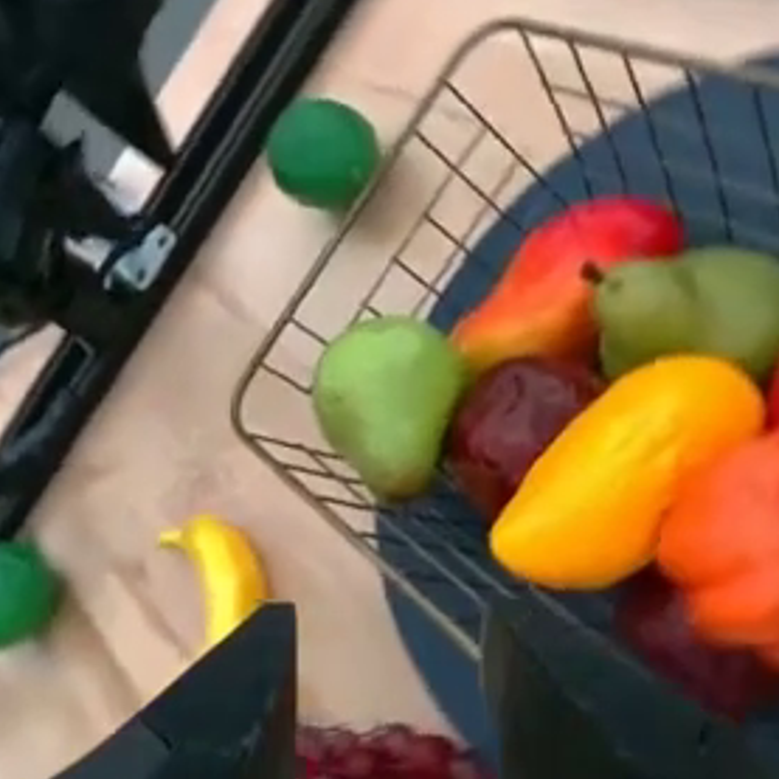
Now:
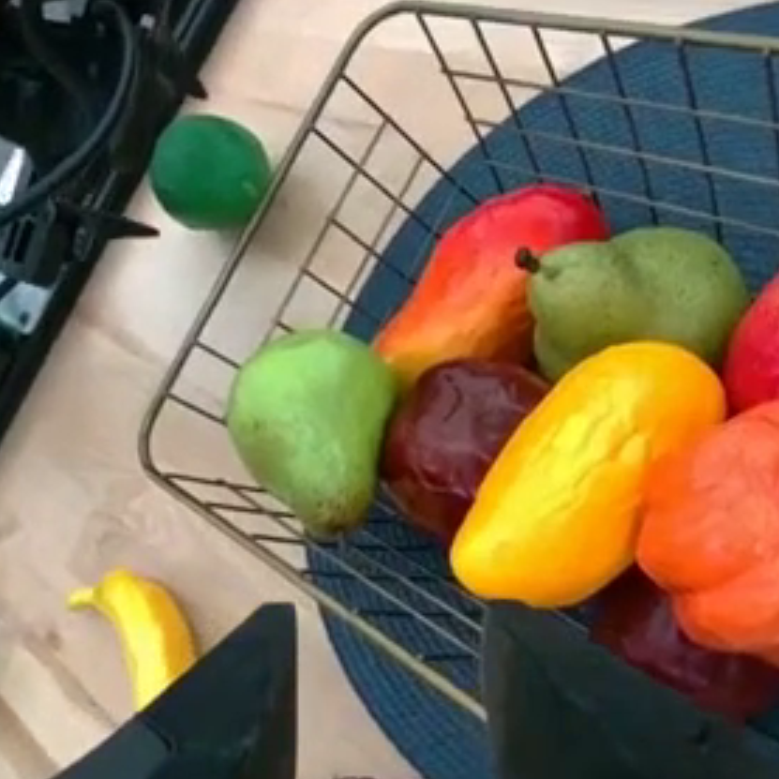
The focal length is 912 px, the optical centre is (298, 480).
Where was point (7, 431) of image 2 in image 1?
[116, 378]
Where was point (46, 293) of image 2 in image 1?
[163, 252]
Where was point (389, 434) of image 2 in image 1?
[456, 419]
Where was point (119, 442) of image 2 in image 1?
[214, 400]
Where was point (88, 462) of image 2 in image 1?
[185, 415]
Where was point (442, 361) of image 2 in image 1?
[512, 356]
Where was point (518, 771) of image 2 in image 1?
on the gripper
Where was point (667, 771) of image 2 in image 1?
on the gripper
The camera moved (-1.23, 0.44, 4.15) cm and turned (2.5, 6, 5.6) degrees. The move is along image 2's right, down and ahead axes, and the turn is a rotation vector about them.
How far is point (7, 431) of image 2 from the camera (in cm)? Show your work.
Match in image 1: (116, 378)
Lens distortion: small
Corrected for the turn = (116, 378) rotated by (-2.5, -6, -5.6) degrees = (8, 439)
Disparity in y = 439 - 431 = 8 px, too small to triangulate
Depth by eye ~ 66.6 cm
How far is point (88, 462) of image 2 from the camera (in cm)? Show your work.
Match in image 1: (185, 415)
Lens distortion: small
Corrected for the turn = (185, 415) rotated by (-2.5, -6, -5.6) degrees = (83, 470)
Disparity in y = 470 - 462 = 8 px, too small to triangulate
Depth by eye ~ 60.1 cm
